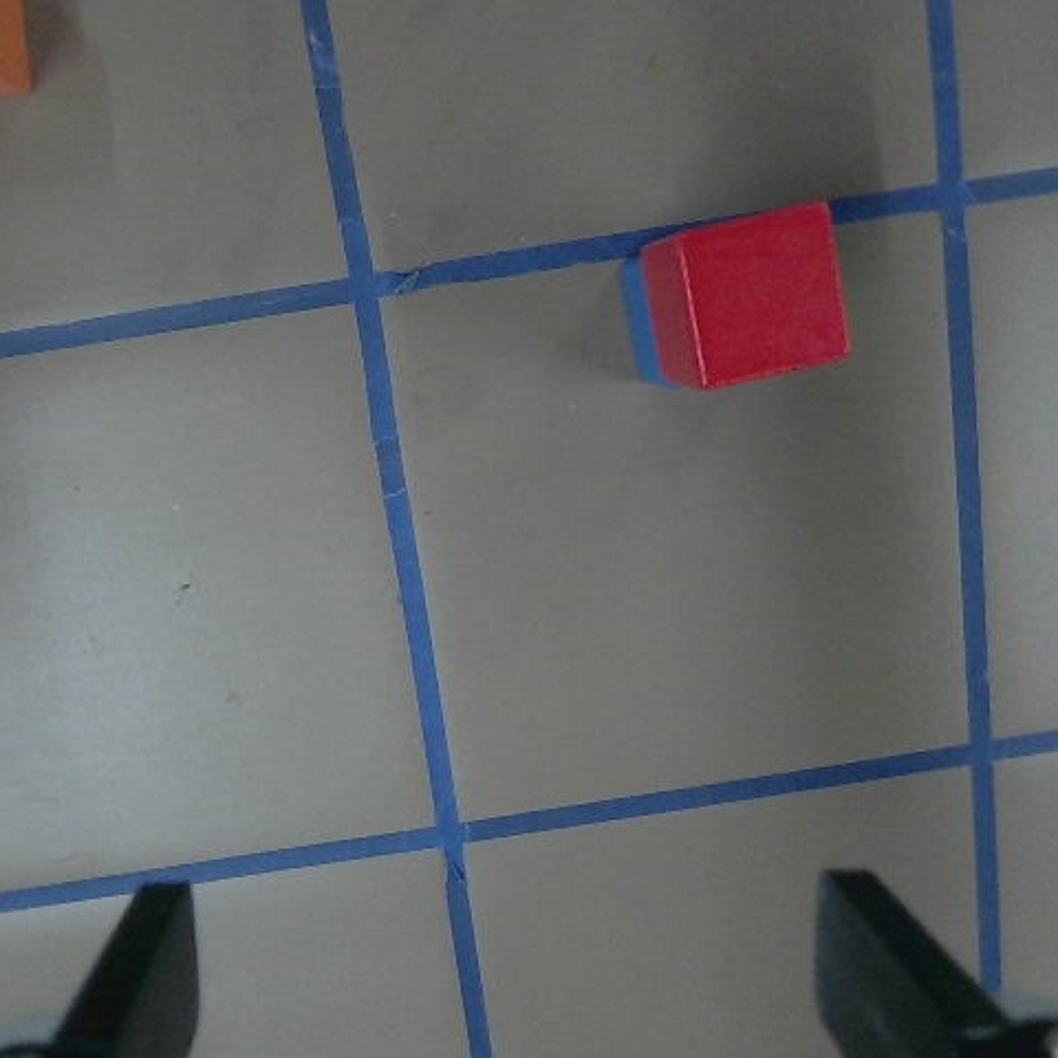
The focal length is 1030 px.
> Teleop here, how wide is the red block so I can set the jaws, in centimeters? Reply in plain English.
The red block: about 5.0 centimeters.
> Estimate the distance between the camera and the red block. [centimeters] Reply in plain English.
Maybe 32.4 centimeters.
